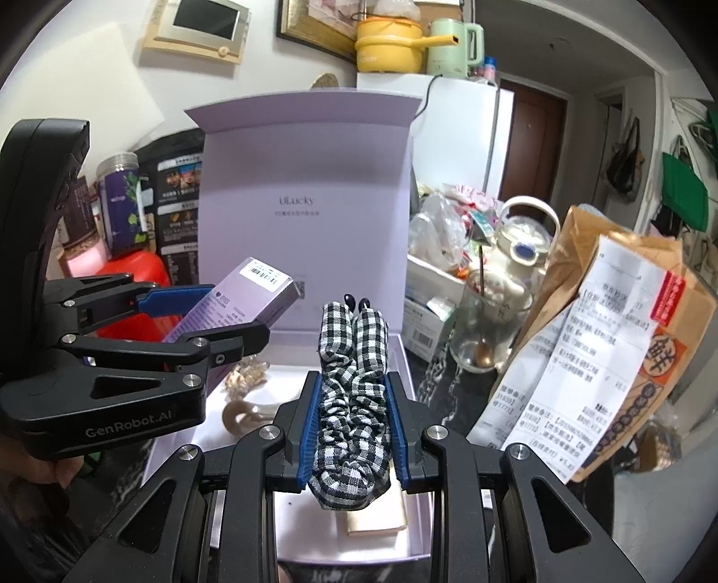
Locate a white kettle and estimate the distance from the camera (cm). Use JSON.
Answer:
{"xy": [523, 242], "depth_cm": 30.6}

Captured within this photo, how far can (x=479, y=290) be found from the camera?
315 mm

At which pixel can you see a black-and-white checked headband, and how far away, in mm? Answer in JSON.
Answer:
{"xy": [352, 381], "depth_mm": 109}

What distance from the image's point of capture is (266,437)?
2.95 inches

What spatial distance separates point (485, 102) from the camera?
59.1cm

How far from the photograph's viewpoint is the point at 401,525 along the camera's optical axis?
150 millimetres

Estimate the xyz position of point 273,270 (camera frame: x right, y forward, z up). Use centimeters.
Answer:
(-5.0, 16.4, 2.2)

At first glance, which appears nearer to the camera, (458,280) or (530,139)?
(458,280)

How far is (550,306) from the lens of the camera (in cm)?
16.8

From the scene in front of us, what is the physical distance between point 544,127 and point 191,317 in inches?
153.56

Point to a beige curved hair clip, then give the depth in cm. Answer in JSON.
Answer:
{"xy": [240, 415], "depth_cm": 21.9}

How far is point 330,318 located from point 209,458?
0.08 metres

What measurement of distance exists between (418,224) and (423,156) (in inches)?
22.31

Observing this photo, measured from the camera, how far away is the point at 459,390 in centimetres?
30.0

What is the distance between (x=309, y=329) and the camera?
0.941ft

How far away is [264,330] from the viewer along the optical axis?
0.474ft

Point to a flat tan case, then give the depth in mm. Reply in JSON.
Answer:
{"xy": [382, 516], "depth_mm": 157}

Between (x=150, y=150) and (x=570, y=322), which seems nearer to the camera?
(x=570, y=322)

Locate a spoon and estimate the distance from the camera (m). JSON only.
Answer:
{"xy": [483, 332], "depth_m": 0.333}

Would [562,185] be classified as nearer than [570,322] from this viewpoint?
No

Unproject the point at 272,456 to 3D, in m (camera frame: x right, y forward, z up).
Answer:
(-0.024, 0.072, -0.045)

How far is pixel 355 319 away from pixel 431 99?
845mm
